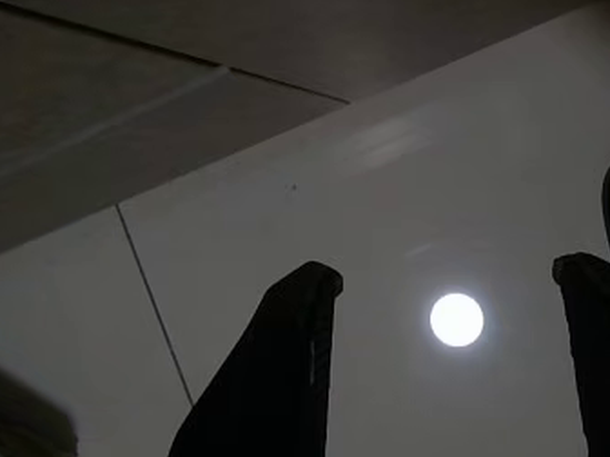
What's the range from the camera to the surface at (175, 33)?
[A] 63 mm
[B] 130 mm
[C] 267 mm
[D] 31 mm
[C] 267 mm
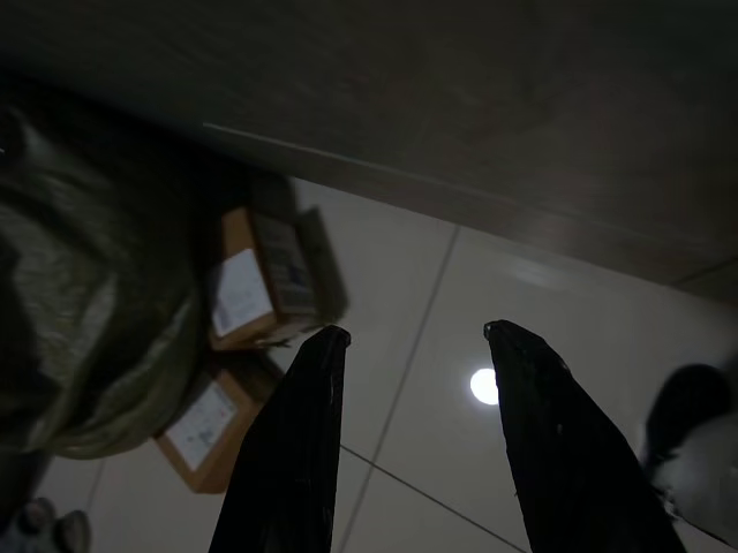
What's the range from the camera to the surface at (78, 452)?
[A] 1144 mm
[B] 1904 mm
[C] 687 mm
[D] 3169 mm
[C] 687 mm
